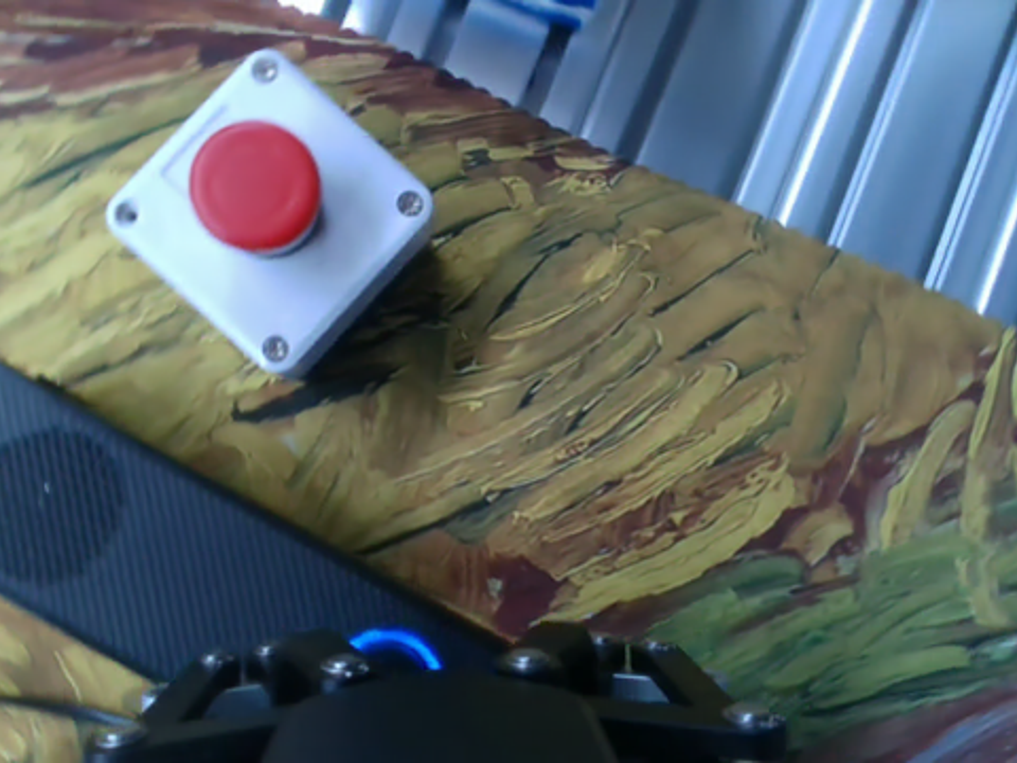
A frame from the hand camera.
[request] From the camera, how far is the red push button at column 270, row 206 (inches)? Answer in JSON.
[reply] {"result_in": 9.7}
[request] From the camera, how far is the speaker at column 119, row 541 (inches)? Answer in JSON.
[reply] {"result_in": 11.1}
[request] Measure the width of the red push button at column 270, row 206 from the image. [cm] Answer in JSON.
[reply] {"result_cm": 3.3}
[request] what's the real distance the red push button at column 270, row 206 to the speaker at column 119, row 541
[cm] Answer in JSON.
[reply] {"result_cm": 11.1}
